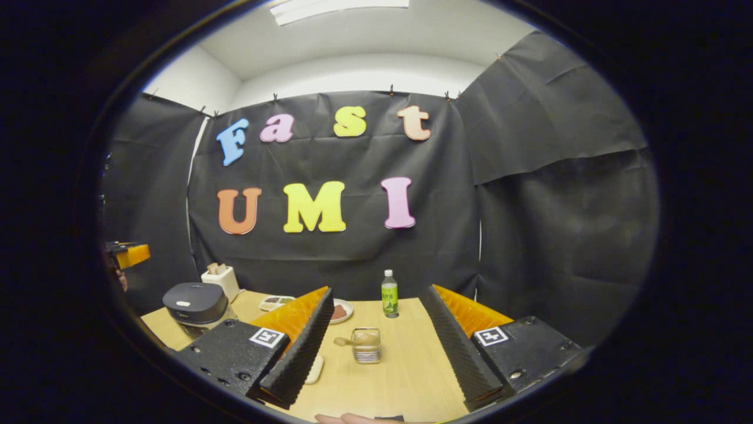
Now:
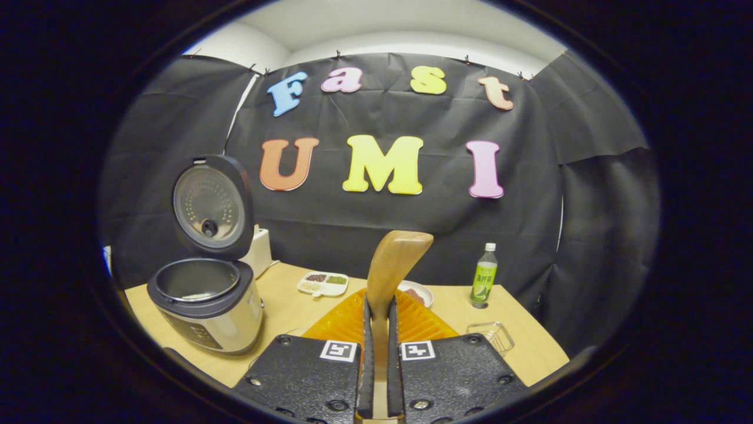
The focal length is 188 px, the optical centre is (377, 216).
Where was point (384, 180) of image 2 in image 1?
[315, 222]
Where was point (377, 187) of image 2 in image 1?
[310, 228]
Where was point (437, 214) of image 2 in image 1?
[360, 245]
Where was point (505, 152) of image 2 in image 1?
[418, 183]
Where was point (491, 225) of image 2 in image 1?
[409, 249]
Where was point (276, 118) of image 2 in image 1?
[226, 167]
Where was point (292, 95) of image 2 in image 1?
[237, 144]
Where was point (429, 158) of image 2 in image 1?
[350, 198]
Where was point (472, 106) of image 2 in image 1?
[389, 143]
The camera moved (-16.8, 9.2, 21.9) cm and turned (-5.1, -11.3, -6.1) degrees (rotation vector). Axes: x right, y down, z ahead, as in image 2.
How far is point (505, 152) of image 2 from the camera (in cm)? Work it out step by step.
Same point in image 1: (418, 183)
Lens distortion: too large to triangulate
Estimated depth ≈ 69.2 cm
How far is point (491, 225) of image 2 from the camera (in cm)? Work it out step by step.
Same point in image 1: (409, 249)
Lens distortion: too large to triangulate
Estimated depth ≈ 71.7 cm
